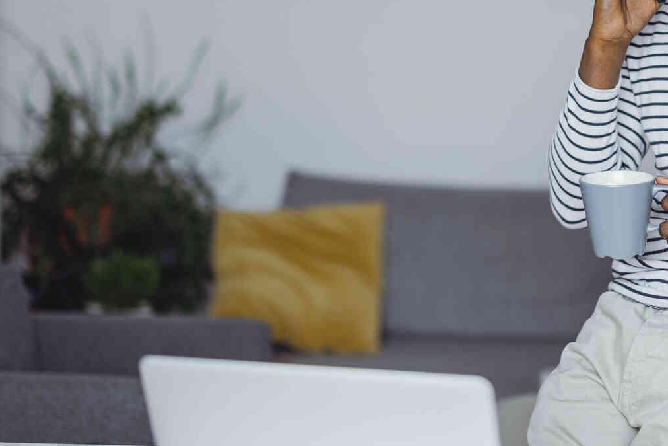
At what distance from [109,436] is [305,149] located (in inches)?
74.7

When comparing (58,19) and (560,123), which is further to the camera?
(58,19)

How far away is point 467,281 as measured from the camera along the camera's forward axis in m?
3.54

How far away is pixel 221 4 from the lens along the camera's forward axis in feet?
13.0

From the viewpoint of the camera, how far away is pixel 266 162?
13.2 ft

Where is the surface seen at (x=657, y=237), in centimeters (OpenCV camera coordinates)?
(40, 2, 148)

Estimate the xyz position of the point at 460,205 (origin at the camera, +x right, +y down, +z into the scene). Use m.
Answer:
(0.38, -0.05, 3.61)

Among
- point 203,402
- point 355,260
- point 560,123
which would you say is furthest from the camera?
point 355,260

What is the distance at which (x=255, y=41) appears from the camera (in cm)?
396

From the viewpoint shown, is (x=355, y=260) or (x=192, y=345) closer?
(x=192, y=345)

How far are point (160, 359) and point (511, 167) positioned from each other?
118 inches

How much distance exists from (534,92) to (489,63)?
172 mm

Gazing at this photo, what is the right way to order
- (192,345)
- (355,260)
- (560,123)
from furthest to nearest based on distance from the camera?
(355,260), (192,345), (560,123)

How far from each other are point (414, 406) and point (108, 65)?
3296 millimetres

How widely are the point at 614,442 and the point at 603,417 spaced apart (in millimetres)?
31

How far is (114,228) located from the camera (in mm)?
3617

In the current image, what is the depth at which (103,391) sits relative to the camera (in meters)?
2.21

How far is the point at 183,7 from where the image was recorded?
157 inches

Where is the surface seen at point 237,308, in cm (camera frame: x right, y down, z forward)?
(-26, 23, 342)

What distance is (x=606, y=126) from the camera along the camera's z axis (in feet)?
4.96

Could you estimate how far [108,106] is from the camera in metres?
4.04

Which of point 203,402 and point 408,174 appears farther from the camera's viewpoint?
point 408,174

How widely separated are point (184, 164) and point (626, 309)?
270 cm
